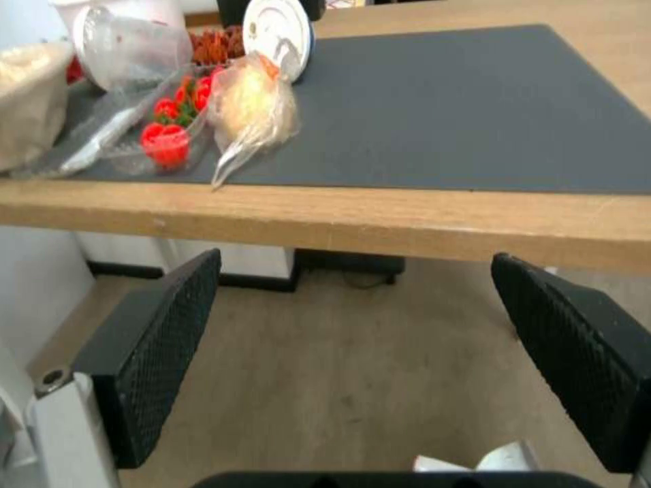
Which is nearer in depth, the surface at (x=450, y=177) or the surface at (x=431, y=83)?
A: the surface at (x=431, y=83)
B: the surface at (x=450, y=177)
B
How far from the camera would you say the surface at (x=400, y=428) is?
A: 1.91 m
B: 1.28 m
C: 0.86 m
C
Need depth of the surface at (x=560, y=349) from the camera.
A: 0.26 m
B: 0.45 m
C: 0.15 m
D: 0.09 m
D
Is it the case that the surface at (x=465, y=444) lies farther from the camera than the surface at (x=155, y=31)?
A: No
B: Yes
B
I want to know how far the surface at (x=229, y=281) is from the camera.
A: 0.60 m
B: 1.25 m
B
